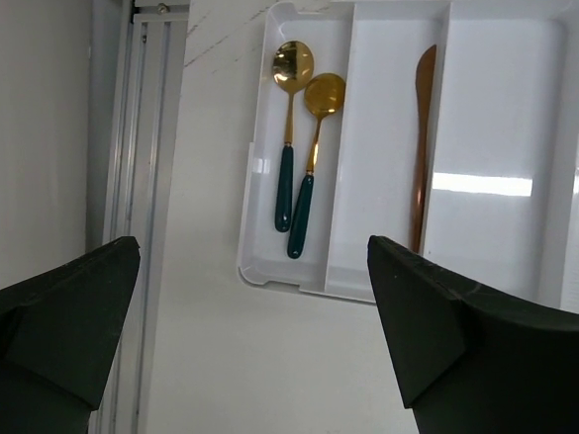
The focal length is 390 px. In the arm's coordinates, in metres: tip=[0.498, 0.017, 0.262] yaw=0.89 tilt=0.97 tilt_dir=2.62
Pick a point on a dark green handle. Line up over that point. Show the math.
Dark green handle: pixel (303, 207)
Going straight down, the gripper lands at: (316, 232)
Offset right in the picture: about -0.010 m
Offset up in the picture: about 0.025 m
Picture right, in the arm's axes = (cos(yaw), sin(yaw)) = (cos(0.89), sin(0.89)) = (0.629, 0.777)
Picture up, in the arm's axes = (-sin(yaw), cos(yaw)) = (-0.777, 0.629)
Move = offset right * picture right + offset up * picture up = -0.010 * (0.629, 0.777) + 0.025 * (-0.777, 0.629) = (-0.026, 0.008) m
Goal = tip + move = (0.498, 0.017) + (-0.026, 0.008) = (0.472, 0.025) m
Distance to move = sqrt((-0.026)^2 + 0.008^2) = 0.027 m
Lined up already (within 0.02 m)? 0.027 >= 0.02, so no
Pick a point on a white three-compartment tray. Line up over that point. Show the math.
White three-compartment tray: pixel (501, 225)
Going straight down, the gripper lands at: (316, 232)
Offset right in the picture: about 0.165 m
Offset up in the picture: about 0.005 m
Picture right, in the arm's axes = (cos(yaw), sin(yaw)) = (cos(0.89), sin(0.89)) = (0.629, 0.777)
Picture up, in the arm's axes = (-sin(yaw), cos(yaw)) = (-0.777, 0.629)
Move = offset right * picture right + offset up * picture up = 0.165 * (0.629, 0.777) + 0.005 * (-0.777, 0.629) = (0.100, 0.131) m
Goal = tip + move = (0.498, 0.017) + (0.100, 0.131) = (0.598, 0.148) m
Distance to move = sqrt(0.100^2 + 0.131^2) = 0.165 m
Lined up already (within 0.02 m)? 0.165 >= 0.02, so no
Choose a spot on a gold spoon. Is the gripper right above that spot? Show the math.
Gold spoon: pixel (325, 92)
Going straight down, the gripper lands at: (316, 232)
Offset right in the picture: about 0.013 m
Offset up in the picture: about 0.135 m
Picture right, in the arm's axes = (cos(yaw), sin(yaw)) = (cos(0.89), sin(0.89)) = (0.629, 0.777)
Picture up, in the arm's axes = (-sin(yaw), cos(yaw)) = (-0.777, 0.629)
Move = offset right * picture right + offset up * picture up = 0.013 * (0.629, 0.777) + 0.135 * (-0.777, 0.629) = (-0.097, 0.095) m
Goal = tip + move = (0.498, 0.017) + (-0.097, 0.095) = (0.401, 0.112) m
Distance to move = sqrt((-0.097)^2 + 0.095^2) = 0.136 m
Lined up (within 0.02 m)? 0.136 >= 0.02, so no
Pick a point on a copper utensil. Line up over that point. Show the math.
Copper utensil: pixel (428, 60)
Going straight down, the gripper lands at: (316, 232)
Offset right in the picture: about 0.107 m
Offset up in the picture: about 0.159 m
Picture right, in the arm's axes = (cos(yaw), sin(yaw)) = (cos(0.89), sin(0.89)) = (0.629, 0.777)
Picture up, in the arm's axes = (-sin(yaw), cos(yaw)) = (-0.777, 0.629)
Move = offset right * picture right + offset up * picture up = 0.107 * (0.629, 0.777) + 0.159 * (-0.777, 0.629) = (-0.056, 0.183) m
Goal = tip + move = (0.498, 0.017) + (-0.056, 0.183) = (0.442, 0.200) m
Distance to move = sqrt((-0.056)^2 + 0.183^2) = 0.191 m
Lined up already (within 0.02 m)? 0.191 >= 0.02, so no
